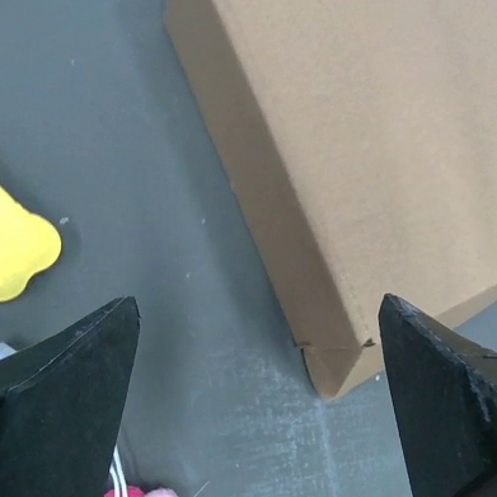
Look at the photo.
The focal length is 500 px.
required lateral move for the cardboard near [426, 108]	right
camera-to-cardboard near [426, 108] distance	8.6 in
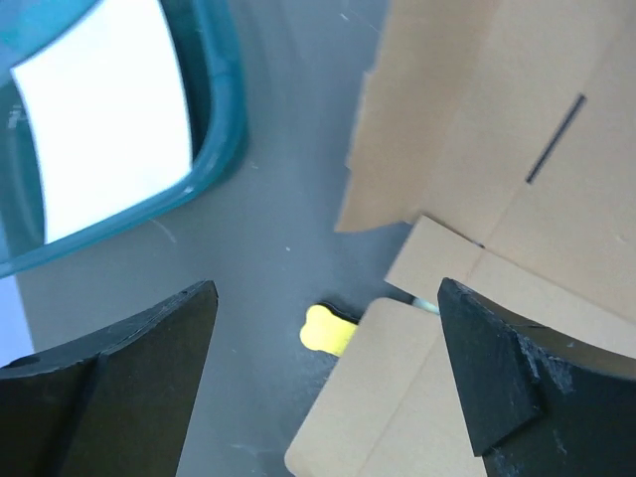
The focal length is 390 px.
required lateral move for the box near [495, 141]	right
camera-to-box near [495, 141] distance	11.5 in
